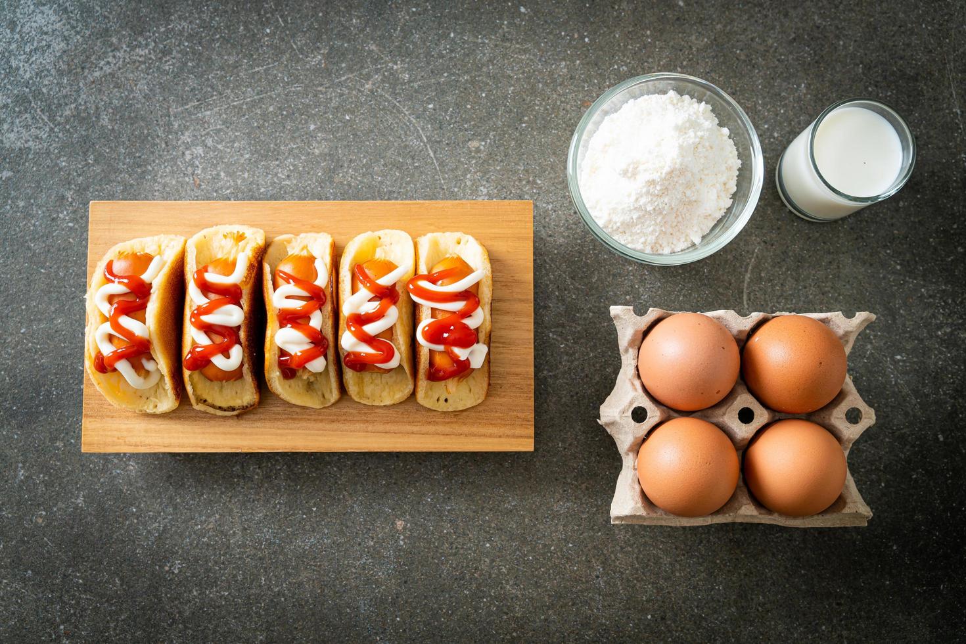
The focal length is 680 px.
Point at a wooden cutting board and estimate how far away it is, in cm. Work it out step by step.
Position in the image: (347, 413)
Edge pixels: (81, 359), (529, 328)
Span in the image = sqrt((529 - 81)**2 + (359 - 328)**2) = 449 px
Real span ~ 20.6 cm
Distance = focal length * real span / span in the image = 680 * 20.6 / 449 = 31.2 cm
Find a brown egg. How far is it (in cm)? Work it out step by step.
Position in the image: (795, 467)
Edge pixels: (745, 455), (844, 480)
Span in the image = sqrt((844 - 745)**2 + (480 - 455)**2) = 102 px
Real span ~ 4.1 cm
Distance = focal length * real span / span in the image = 680 * 4.1 / 102 = 27.3 cm
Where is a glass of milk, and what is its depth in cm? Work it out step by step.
Position in the image: (846, 160)
Edge pixels: (781, 200), (906, 125)
Span in the image = sqrt((906 - 781)**2 + (200 - 125)**2) = 146 px
Real span ~ 6.9 cm
Distance = focal length * real span / span in the image = 680 * 6.9 / 146 = 32.1 cm
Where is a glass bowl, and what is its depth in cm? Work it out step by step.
Position in the image: (723, 119)
Edge pixels: (588, 109), (752, 209)
Span in the image = sqrt((752 - 588)**2 + (209 - 109)**2) = 192 px
Real span ~ 9.1 cm
Distance = focal length * real span / span in the image = 680 * 9.1 / 192 = 32.2 cm
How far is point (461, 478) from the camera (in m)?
0.34
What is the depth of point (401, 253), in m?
0.30
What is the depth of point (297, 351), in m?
0.29
